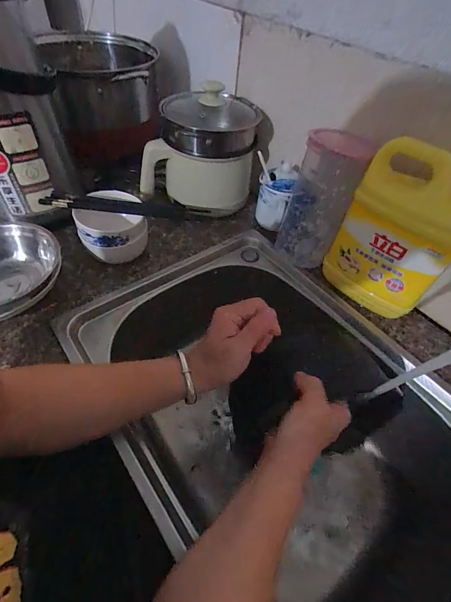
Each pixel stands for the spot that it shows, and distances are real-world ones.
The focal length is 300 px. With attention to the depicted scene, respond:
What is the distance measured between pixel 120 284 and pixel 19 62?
317 millimetres

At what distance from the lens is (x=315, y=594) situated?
0.390 metres

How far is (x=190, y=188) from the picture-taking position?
564 mm

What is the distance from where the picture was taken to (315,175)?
417 millimetres

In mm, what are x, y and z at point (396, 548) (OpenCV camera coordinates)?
(234, 338, 409)

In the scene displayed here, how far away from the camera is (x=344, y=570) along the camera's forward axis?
406 millimetres

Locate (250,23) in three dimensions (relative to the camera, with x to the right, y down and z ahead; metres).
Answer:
(0.042, -0.469, 0.508)

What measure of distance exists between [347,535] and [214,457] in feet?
0.721

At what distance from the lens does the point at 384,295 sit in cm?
43.1

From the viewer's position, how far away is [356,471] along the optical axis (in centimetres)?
48.4

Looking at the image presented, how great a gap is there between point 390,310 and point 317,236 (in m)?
0.156

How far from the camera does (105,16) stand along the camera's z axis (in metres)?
0.881

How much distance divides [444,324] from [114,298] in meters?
0.510

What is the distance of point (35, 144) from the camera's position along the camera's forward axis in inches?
17.23

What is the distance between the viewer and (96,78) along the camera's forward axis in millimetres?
565

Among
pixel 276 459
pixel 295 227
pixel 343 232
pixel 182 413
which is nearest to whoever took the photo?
pixel 276 459

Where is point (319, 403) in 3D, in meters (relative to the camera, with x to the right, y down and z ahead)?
(0.090, 0.098, 0.287)

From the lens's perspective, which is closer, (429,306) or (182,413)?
(429,306)

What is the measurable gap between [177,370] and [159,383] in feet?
0.074

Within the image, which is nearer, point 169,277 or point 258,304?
point 258,304

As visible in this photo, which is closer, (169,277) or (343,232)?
(343,232)

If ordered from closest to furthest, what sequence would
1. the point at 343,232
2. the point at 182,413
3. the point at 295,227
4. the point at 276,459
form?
the point at 276,459 < the point at 343,232 < the point at 295,227 < the point at 182,413

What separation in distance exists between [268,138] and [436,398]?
493 millimetres
